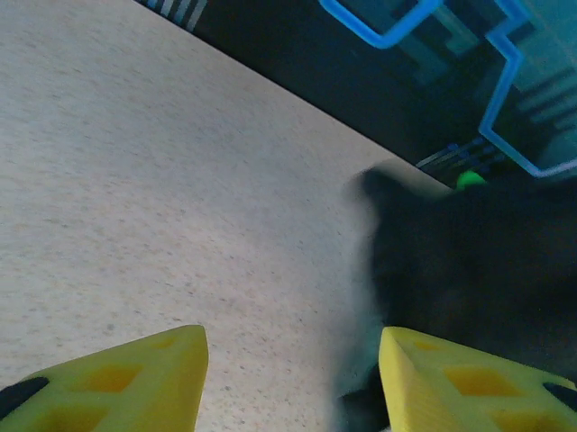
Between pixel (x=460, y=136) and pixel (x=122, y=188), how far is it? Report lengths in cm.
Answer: About 57.4 centimeters
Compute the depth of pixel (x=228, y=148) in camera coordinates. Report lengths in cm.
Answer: About 47.2 centimeters
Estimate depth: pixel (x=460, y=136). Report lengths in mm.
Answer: About 641 millimeters
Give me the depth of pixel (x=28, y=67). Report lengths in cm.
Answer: About 35.9 centimeters
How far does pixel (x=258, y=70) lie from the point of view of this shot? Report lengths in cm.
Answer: About 55.3 centimeters
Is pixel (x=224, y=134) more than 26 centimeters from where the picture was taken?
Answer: Yep
